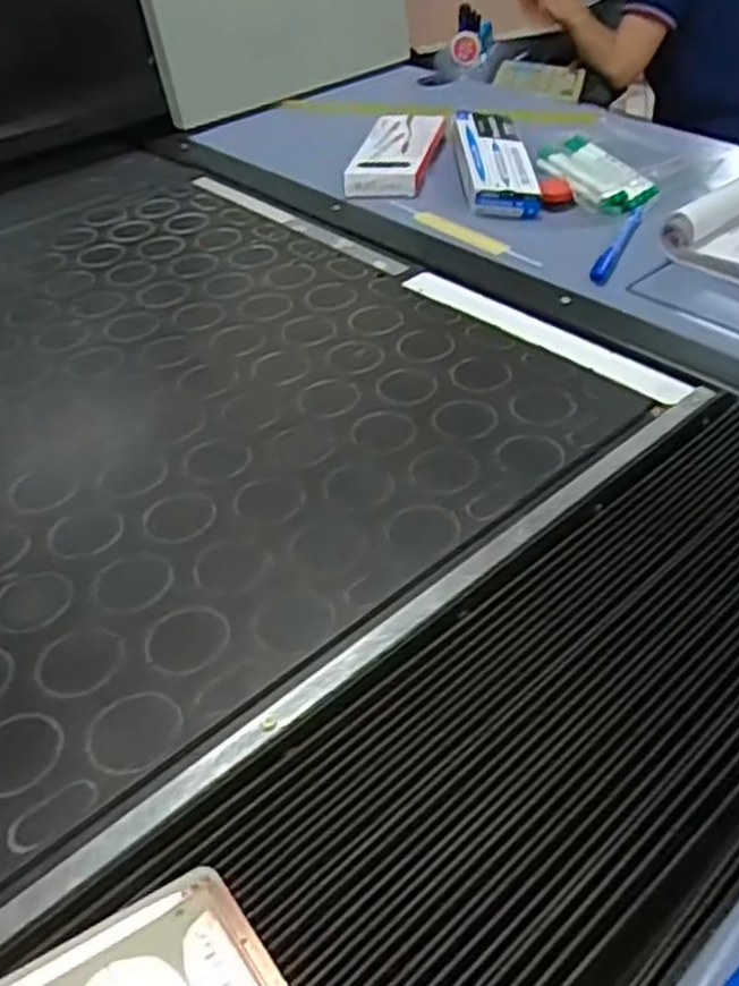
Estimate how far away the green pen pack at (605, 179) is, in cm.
84.7
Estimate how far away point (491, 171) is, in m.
0.83
